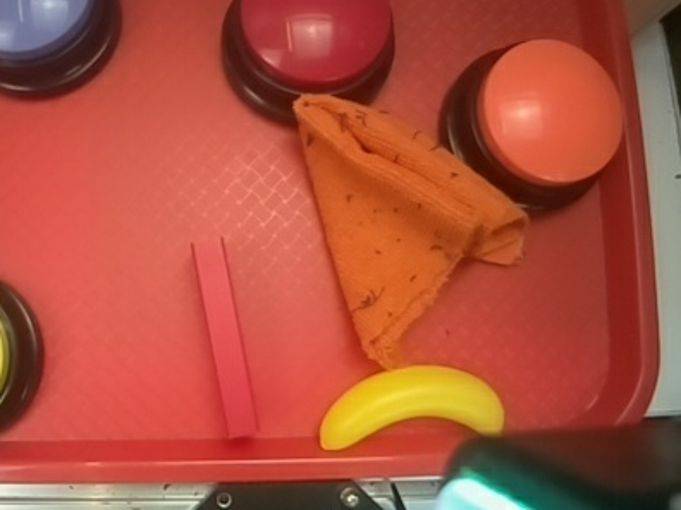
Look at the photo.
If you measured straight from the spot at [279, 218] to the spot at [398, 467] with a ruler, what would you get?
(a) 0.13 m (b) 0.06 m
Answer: a
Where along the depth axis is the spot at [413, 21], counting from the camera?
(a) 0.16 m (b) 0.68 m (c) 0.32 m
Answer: c
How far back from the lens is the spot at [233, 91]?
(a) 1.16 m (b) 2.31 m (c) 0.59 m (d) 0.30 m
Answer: d
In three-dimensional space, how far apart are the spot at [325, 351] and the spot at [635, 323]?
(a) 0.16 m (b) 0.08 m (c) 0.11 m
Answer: a
